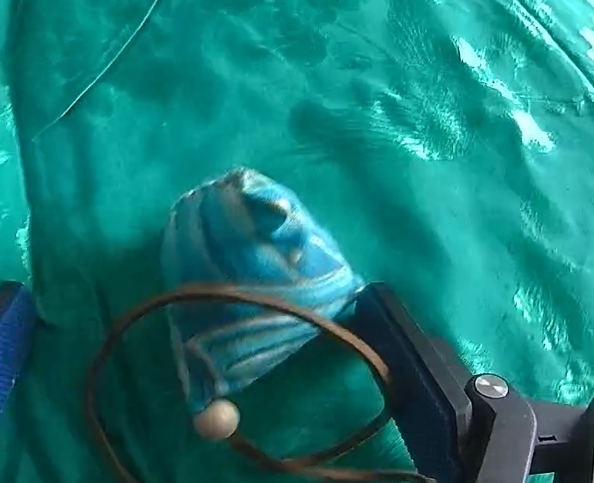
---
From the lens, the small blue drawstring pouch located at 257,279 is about 89mm away.
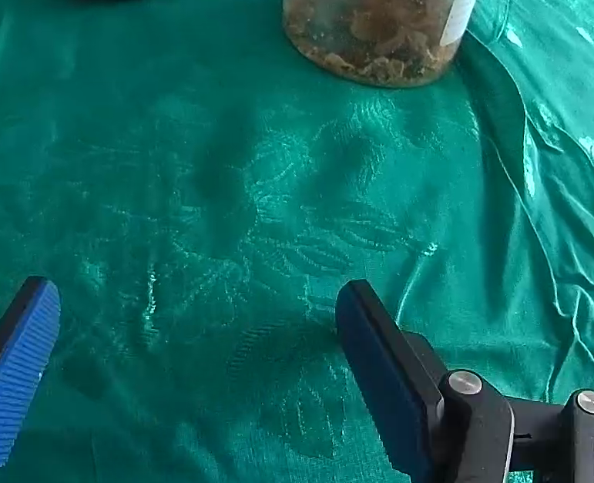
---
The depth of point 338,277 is 135mm.
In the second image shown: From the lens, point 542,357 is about 127mm away.
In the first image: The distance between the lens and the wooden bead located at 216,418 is 93mm.
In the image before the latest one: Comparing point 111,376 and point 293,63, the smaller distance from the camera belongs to point 111,376.
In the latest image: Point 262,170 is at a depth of 151mm.
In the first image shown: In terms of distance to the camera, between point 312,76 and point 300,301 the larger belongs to point 312,76.
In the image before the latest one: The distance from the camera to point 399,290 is 129mm.
